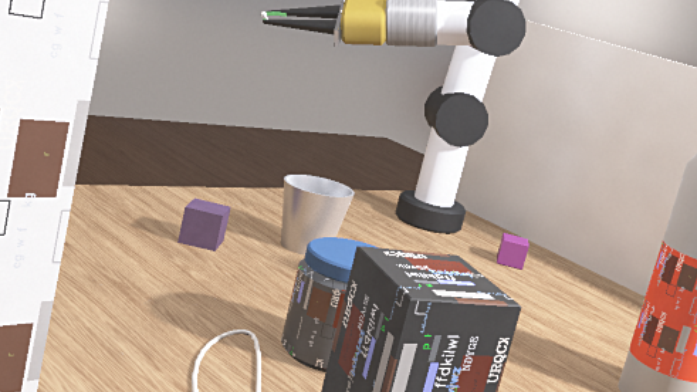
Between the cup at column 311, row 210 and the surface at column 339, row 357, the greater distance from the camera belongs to the cup at column 311, row 210.
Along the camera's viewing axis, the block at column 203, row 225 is 1.028 metres out.
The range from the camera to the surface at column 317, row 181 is 1.134 metres.
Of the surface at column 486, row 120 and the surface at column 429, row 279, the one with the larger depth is the surface at column 486, row 120.
